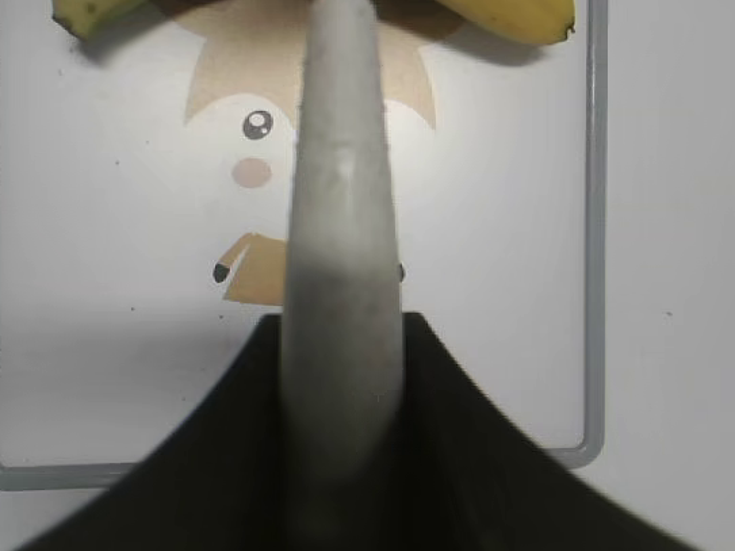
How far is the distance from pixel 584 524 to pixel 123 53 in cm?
21.7

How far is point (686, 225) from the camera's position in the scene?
262 mm

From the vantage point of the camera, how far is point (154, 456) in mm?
78

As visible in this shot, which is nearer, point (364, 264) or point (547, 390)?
point (364, 264)

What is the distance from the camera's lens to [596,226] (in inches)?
10.07

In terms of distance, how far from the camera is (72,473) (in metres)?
0.235

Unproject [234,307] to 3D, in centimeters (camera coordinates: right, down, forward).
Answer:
(-4.8, 1.2, 23.9)

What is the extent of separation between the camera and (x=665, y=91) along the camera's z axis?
0.840ft

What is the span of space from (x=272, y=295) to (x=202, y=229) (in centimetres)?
3.5

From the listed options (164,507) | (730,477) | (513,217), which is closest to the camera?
(164,507)

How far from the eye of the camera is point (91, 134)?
0.746ft

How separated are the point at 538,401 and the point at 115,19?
8.12 inches

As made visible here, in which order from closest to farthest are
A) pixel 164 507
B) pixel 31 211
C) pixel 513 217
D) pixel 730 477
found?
1. pixel 164 507
2. pixel 31 211
3. pixel 513 217
4. pixel 730 477

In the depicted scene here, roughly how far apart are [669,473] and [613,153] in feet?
0.417

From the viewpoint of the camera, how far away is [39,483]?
0.768 ft

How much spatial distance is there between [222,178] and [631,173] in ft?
0.508

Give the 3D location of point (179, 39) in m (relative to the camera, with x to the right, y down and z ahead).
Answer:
(-0.066, -0.083, 0.228)

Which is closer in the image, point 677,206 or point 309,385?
point 309,385

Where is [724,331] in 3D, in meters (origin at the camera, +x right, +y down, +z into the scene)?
(0.140, 0.021, 0.268)

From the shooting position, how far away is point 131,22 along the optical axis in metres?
0.225

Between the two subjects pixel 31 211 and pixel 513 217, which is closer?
pixel 31 211

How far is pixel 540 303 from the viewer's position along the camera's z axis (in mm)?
255
